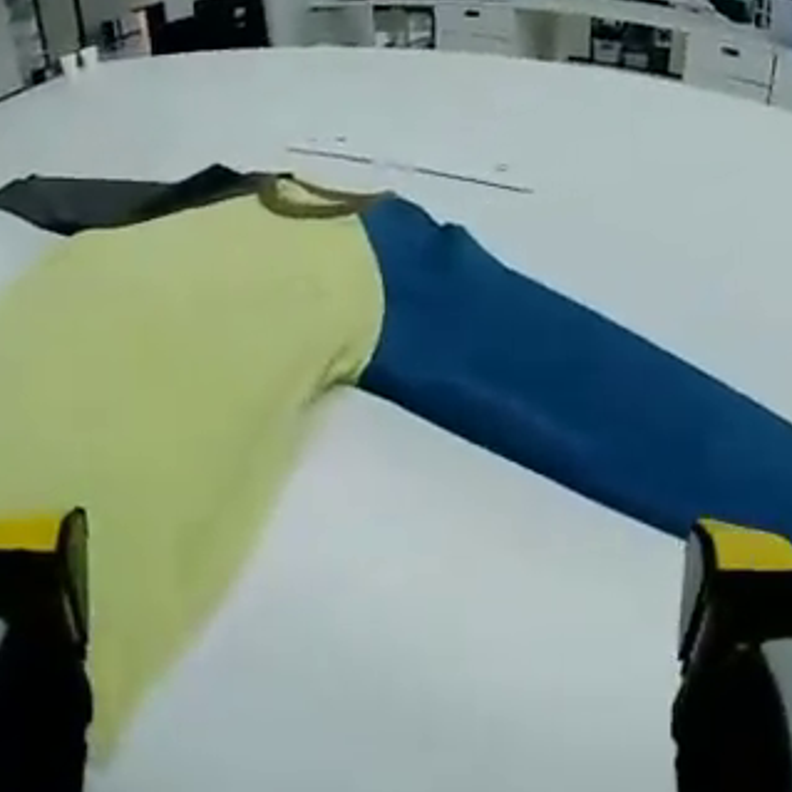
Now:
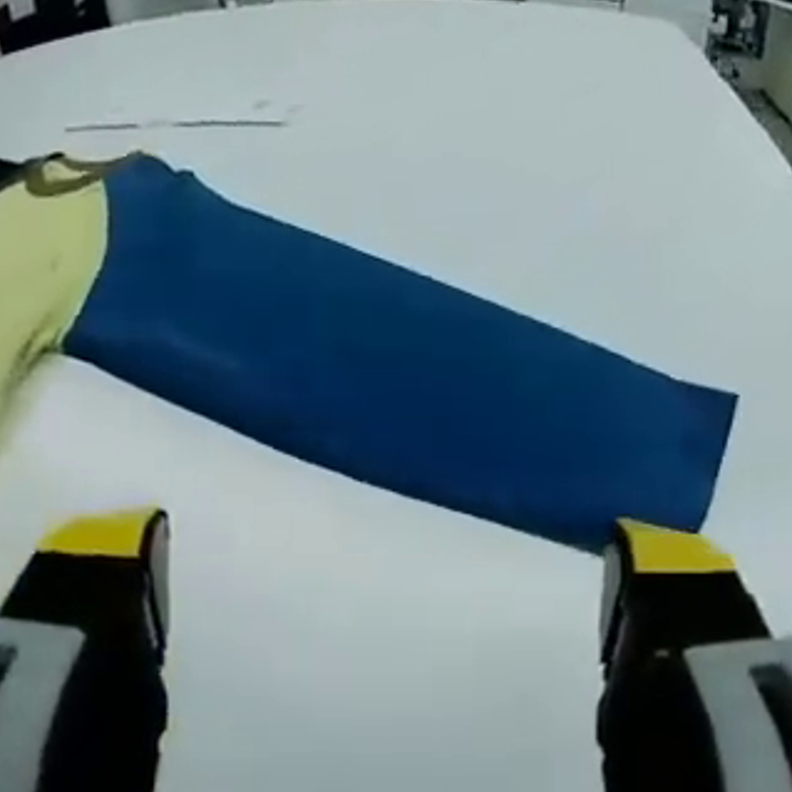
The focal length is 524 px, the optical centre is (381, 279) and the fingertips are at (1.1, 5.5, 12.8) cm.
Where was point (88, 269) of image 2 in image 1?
[371, 306]
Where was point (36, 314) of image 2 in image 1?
[330, 344]
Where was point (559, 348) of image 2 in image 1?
[778, 432]
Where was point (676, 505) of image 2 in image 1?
out of view
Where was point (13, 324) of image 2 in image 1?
[303, 348]
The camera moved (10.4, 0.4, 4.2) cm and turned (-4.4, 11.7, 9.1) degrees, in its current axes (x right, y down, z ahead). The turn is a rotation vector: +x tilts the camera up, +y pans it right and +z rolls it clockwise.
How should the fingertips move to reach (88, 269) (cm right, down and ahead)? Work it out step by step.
In image 1: (371, 306)
Lens distortion: too large to triangulate
Estimated depth ≈ 28.2 cm
Right of the camera ≈ -17.8 cm
Down from the camera ≈ -0.6 cm
Offset = (right, down, depth) - fingertips = (-17.8, -0.6, 28.2) - (1.1, 5.5, 12.8) = (-18.9, -6.1, 15.4) cm
Between the fingers? no
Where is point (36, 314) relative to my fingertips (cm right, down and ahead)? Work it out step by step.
In image 1: (330, 344)
Lens distortion: too large to triangulate
Estimated depth ≈ 25.1 cm
Right of the camera ≈ -19.7 cm
Down from the camera ≈ 2.0 cm
Offset = (right, down, depth) - fingertips = (-19.7, 2.0, 25.1) - (1.1, 5.5, 12.8) = (-20.8, -3.5, 12.3) cm
Between the fingers? no
